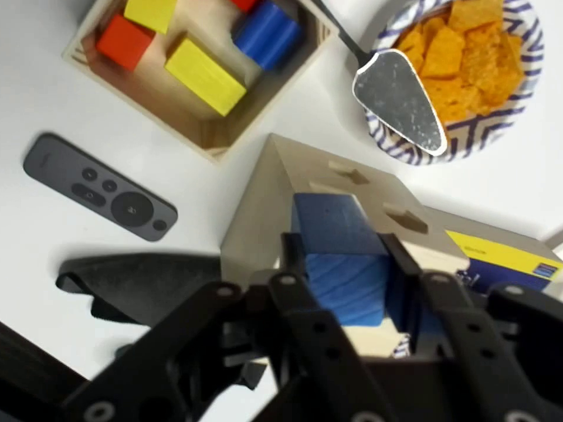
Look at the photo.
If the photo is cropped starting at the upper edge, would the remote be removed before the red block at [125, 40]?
no

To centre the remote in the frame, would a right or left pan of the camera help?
left

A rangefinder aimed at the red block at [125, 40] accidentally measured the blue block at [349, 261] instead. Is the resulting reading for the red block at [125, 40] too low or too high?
too low

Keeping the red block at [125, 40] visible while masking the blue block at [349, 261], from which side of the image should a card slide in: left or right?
right

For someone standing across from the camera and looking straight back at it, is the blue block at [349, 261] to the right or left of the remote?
left

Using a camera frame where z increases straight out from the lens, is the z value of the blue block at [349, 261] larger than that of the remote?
no

